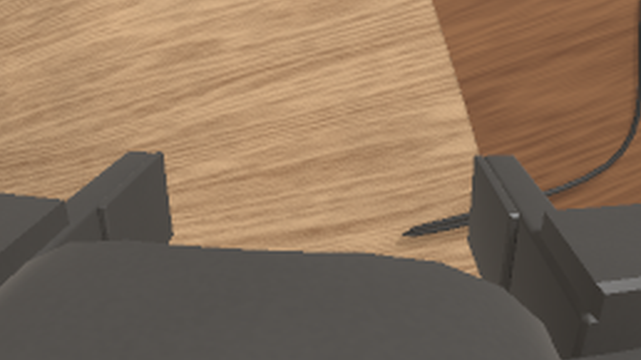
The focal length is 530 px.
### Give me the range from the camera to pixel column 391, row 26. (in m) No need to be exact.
0.21 m.

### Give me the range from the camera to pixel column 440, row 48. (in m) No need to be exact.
0.21 m.

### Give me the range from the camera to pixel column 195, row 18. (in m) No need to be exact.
0.22 m.

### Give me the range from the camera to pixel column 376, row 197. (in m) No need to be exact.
0.24 m.

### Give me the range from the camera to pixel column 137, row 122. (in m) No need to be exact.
0.24 m.

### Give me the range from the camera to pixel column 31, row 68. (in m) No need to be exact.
0.23 m.

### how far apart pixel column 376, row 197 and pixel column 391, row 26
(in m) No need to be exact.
0.08 m.

